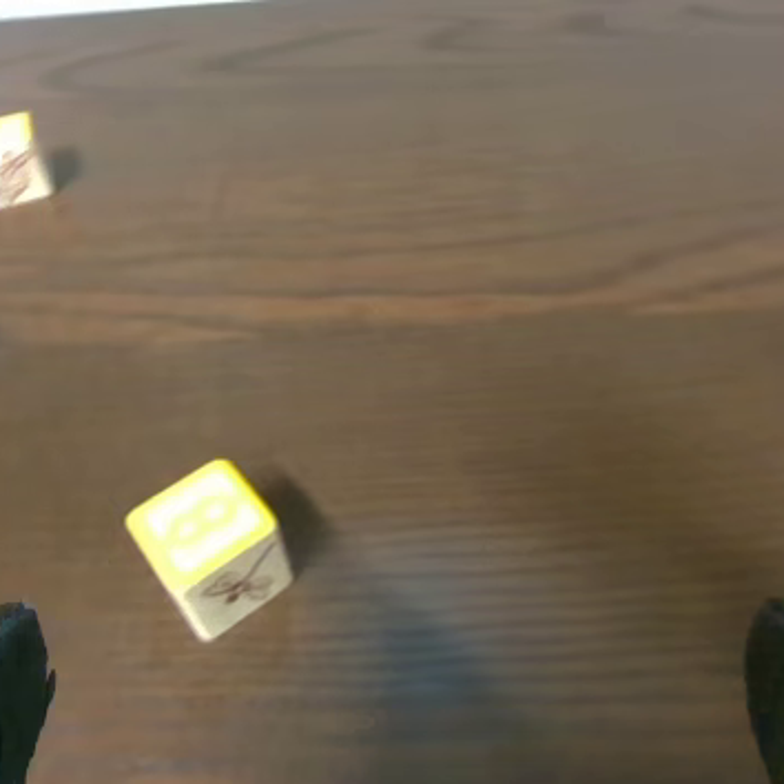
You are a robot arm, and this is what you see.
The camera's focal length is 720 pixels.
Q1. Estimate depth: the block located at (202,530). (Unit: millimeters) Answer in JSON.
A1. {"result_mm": 182}

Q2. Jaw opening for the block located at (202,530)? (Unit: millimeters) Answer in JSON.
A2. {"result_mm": 31}

